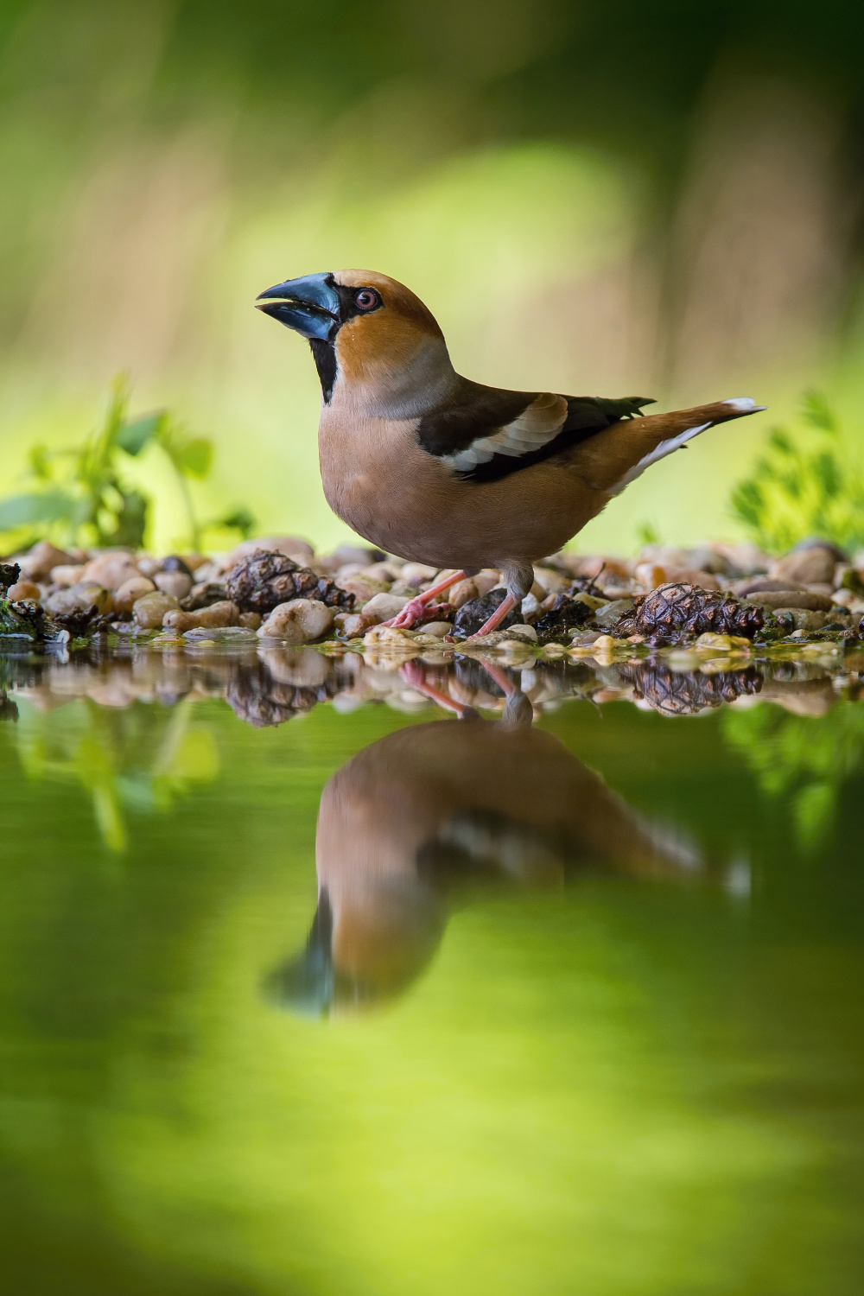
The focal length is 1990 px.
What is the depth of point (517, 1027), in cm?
29.9
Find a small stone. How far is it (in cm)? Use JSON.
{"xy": [791, 599], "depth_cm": 69.4}
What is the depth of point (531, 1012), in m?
0.302
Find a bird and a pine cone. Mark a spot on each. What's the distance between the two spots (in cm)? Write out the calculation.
Bird: at (457, 441), depth ~ 58.9 cm
Pine cone: at (688, 616), depth ~ 64.8 cm
Gap in the image plane ~ 9.1 cm
Depth gap = 64.8 - 58.9 = 5.9 cm
Distance = sqrt(gap in the image plane**2 + depth gap**2) = sqrt(9.1**2 + 5.9**2) = 10.8 cm
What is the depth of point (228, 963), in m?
0.313
